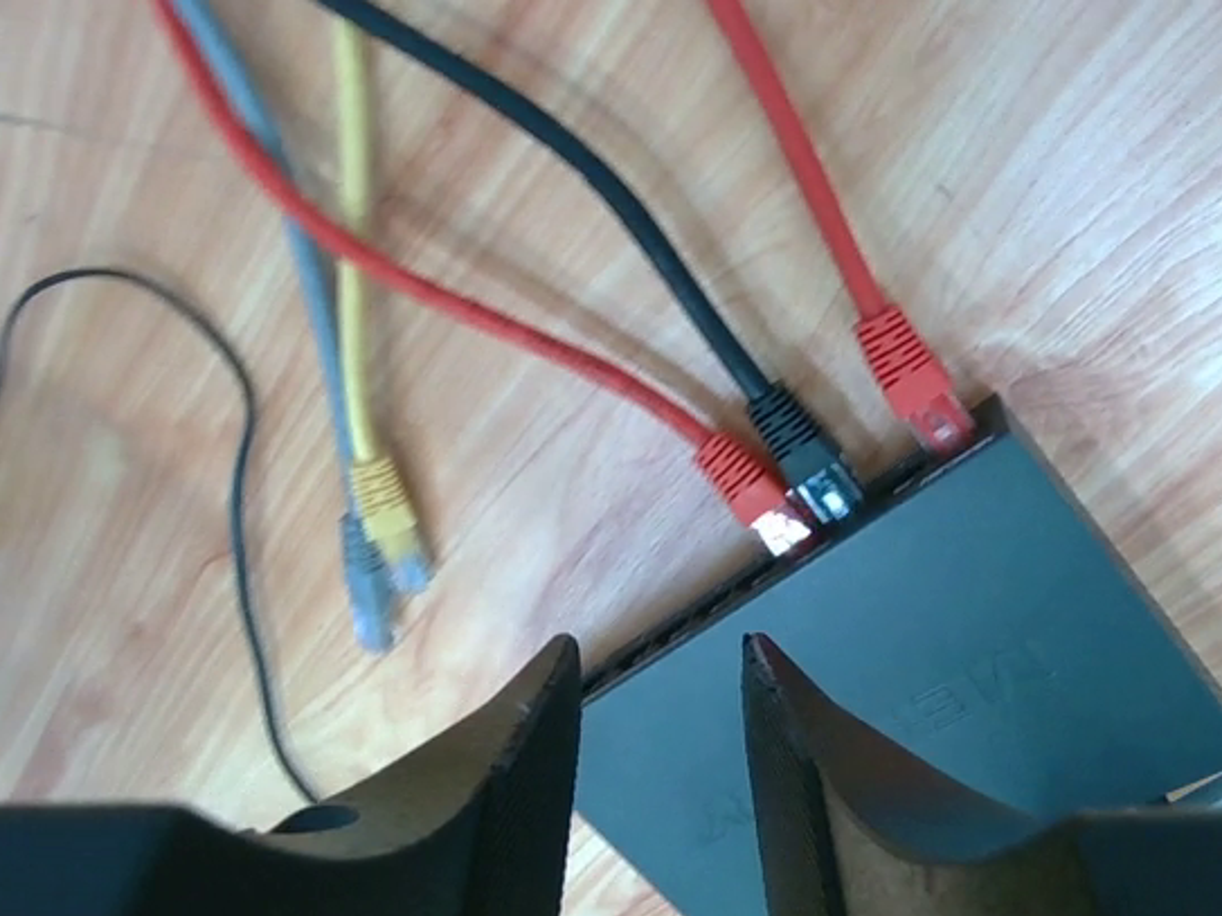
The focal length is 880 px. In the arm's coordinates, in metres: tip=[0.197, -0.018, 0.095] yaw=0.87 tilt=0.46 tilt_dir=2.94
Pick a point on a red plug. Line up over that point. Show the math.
Red plug: pixel (746, 485)
Spot straight below the gripper: (728, 500)
Gap right in the picture: about 0.003 m
Gap up in the picture: about 0.004 m
Picture right, in the arm's axes = (cos(yaw), sin(yaw)) = (cos(0.87), sin(0.87)) = (0.645, 0.764)
Picture up, in the arm's axes = (-sin(yaw), cos(yaw)) = (-0.764, 0.645)
Move = gap right * picture right + gap up * picture up = 0.003 * (0.645, 0.764) + 0.004 * (-0.764, 0.645) = (-0.001, 0.005) m
Target = tip + move = (0.197, -0.018) + (-0.001, 0.005) = (0.196, -0.013) m
Distance to move = sqrt((-0.001)^2 + 0.005^2) = 0.005 m
Lined up already (within 0.02 m)? 0.005 < 0.02, so yes
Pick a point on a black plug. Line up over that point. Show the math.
Black plug: pixel (797, 442)
Spot straight below the gripper: (728, 500)
Gap right in the picture: about 0.014 m
Gap up in the picture: about 0.016 m
Picture right, in the arm's axes = (cos(yaw), sin(yaw)) = (cos(0.87), sin(0.87)) = (0.645, 0.764)
Picture up, in the arm's axes = (-sin(yaw), cos(yaw)) = (-0.764, 0.645)
Move = gap right * picture right + gap up * picture up = 0.014 * (0.645, 0.764) + 0.016 * (-0.764, 0.645) = (-0.003, 0.021) m
Target = tip + move = (0.197, -0.018) + (-0.003, 0.021) = (0.194, 0.003) m
Distance to move = sqrt((-0.003)^2 + 0.021^2) = 0.021 m
Lined up already (within 0.02 m)? 0.021 >= 0.02, so no
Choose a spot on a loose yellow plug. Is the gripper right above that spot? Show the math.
Loose yellow plug: pixel (385, 500)
Spot straight below the gripper: (728, 500)
Gap right in the picture: about -0.096 m
Gap up in the picture: about -0.012 m
Picture right, in the arm's axes = (cos(yaw), sin(yaw)) = (cos(0.87), sin(0.87)) = (0.645, 0.764)
Picture up, in the arm's axes = (-sin(yaw), cos(yaw)) = (-0.764, 0.645)
Move = gap right * picture right + gap up * picture up = -0.096 * (0.645, 0.764) + (-0.012) * (-0.764, 0.645) = (-0.053, -0.081) m
Target = tip + move = (0.197, -0.018) + (-0.053, -0.081) = (0.144, -0.099) m
Distance to move = sqrt((-0.053)^2 + (-0.081)^2) = 0.097 m
Lined up (within 0.02 m)? 0.097 >= 0.02, so no
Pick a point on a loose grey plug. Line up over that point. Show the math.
Loose grey plug: pixel (367, 586)
Spot straight below the gripper: (728, 500)
Gap right in the picture: about -0.105 m
Gap up in the picture: about -0.039 m
Picture right, in the arm's axes = (cos(yaw), sin(yaw)) = (cos(0.87), sin(0.87)) = (0.645, 0.764)
Picture up, in the arm's axes = (-sin(yaw), cos(yaw)) = (-0.764, 0.645)
Move = gap right * picture right + gap up * picture up = -0.105 * (0.645, 0.764) + (-0.039) * (-0.764, 0.645) = (-0.038, -0.105) m
Target = tip + move = (0.197, -0.018) + (-0.038, -0.105) = (0.159, -0.123) m
Distance to move = sqrt((-0.038)^2 + (-0.105)^2) = 0.112 m
Lined up already (within 0.02 m)? 0.112 >= 0.02, so no
